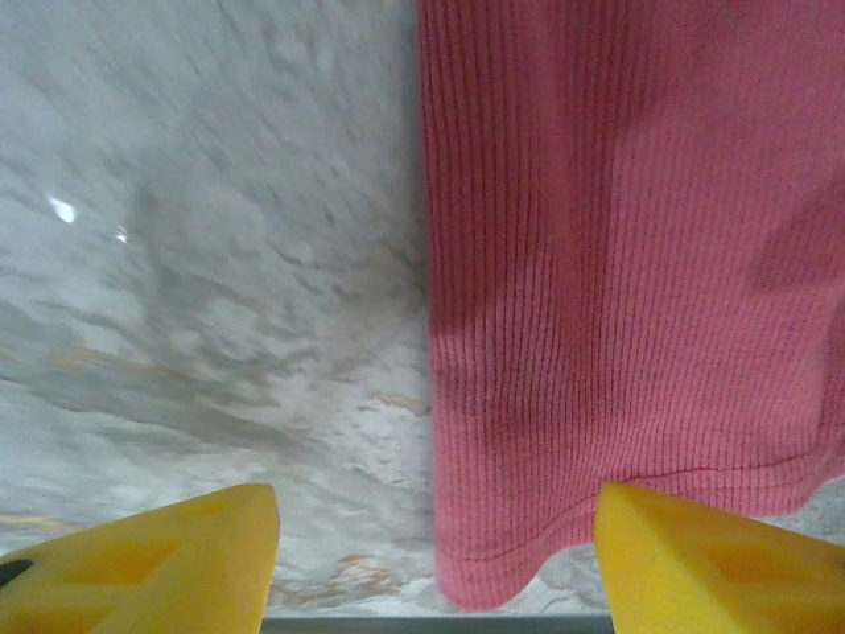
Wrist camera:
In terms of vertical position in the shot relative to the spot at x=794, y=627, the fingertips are further up.
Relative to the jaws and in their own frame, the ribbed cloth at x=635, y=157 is 3.4 centimeters right, 5.8 centimeters up and 2.4 centimeters forward.
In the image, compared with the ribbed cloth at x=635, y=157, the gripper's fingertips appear lower.
